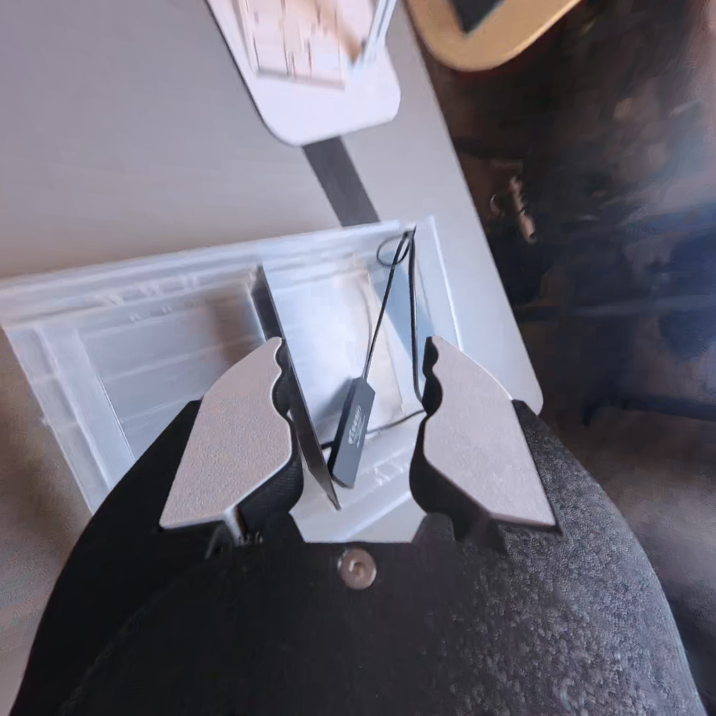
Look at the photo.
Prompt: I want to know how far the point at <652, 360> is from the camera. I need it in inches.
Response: about 86.1 in

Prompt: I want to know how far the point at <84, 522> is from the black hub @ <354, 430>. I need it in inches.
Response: about 8.9 in

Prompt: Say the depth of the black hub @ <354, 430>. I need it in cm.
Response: about 29.2 cm

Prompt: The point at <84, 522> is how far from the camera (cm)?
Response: about 23.5 cm

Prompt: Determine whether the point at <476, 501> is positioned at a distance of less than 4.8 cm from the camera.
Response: no

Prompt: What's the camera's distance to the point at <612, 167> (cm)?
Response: about 141.8 cm

